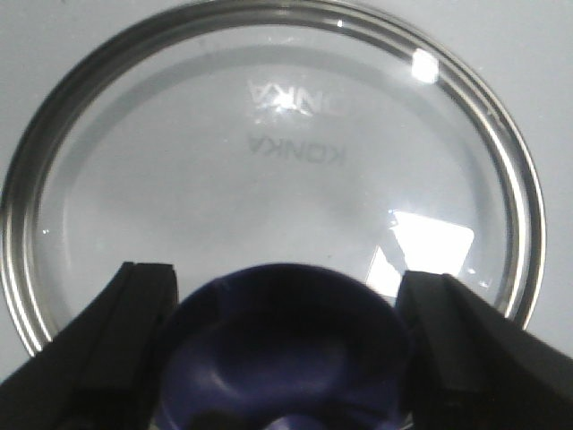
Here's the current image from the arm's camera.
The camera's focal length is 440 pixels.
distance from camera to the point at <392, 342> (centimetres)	9.3
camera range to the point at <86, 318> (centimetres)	8.3
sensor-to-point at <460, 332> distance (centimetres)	8.6
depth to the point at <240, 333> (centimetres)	9.2
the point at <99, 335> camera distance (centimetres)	8.0
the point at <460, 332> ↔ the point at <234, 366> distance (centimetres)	4.6
